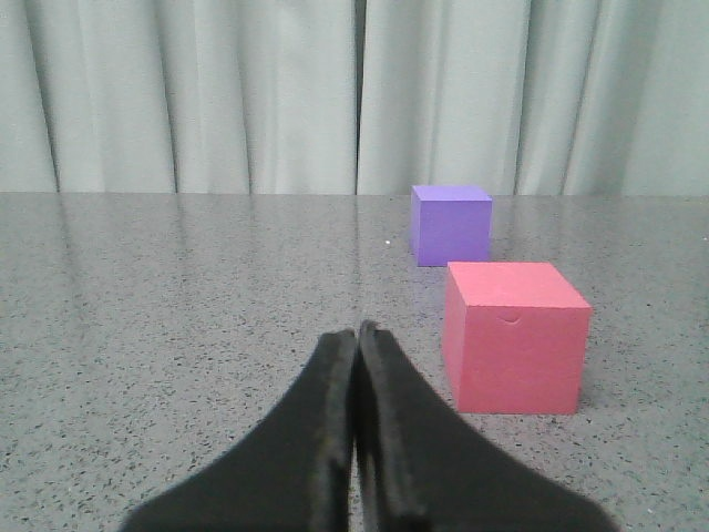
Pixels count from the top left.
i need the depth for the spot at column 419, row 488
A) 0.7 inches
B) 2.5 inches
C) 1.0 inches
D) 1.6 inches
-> B
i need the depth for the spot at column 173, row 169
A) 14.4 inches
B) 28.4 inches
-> B
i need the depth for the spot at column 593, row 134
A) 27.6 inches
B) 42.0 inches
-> A
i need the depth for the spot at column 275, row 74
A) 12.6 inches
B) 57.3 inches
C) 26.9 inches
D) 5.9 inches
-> C
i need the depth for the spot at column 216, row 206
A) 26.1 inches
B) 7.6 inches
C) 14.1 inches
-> A
